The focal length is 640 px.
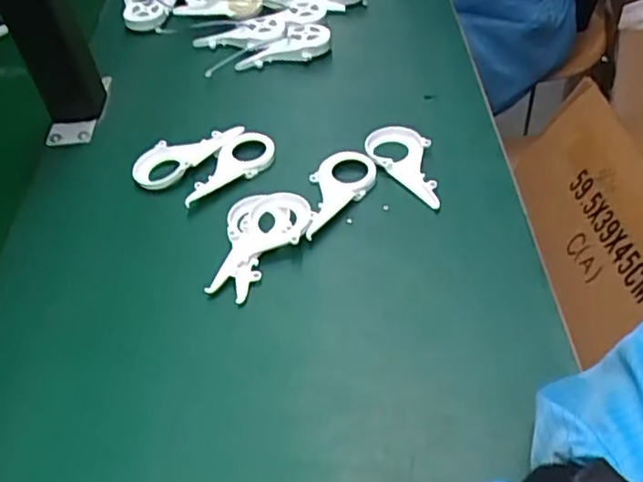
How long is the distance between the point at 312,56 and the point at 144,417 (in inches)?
14.29

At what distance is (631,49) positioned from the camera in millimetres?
1048

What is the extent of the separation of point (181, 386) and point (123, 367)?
0.137 ft

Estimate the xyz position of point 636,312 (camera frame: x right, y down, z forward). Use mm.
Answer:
(314, 71, 644)

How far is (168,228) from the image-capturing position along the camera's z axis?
0.48 metres

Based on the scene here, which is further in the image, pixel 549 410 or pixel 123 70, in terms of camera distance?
pixel 123 70

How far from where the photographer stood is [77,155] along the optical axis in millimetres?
551

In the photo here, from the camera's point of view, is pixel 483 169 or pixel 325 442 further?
pixel 483 169

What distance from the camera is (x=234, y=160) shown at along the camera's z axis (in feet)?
1.71

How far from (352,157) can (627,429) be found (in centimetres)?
28.6

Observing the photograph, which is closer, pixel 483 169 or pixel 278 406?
pixel 278 406

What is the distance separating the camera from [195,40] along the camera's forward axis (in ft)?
2.10

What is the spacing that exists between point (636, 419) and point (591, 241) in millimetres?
484

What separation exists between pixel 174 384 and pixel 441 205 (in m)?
0.22

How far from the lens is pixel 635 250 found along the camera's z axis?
0.66m

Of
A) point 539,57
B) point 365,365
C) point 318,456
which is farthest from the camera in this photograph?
point 539,57

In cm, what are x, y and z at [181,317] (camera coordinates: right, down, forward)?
(-9.2, 5.0, 42.5)

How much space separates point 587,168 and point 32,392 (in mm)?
622

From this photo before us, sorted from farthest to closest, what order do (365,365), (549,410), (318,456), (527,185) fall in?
(527,185), (365,365), (318,456), (549,410)

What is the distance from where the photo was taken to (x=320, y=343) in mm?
406

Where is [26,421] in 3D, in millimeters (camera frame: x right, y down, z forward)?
(-179, 109, 390)

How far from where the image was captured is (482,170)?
50.5 centimetres

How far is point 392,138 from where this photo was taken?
0.52 meters
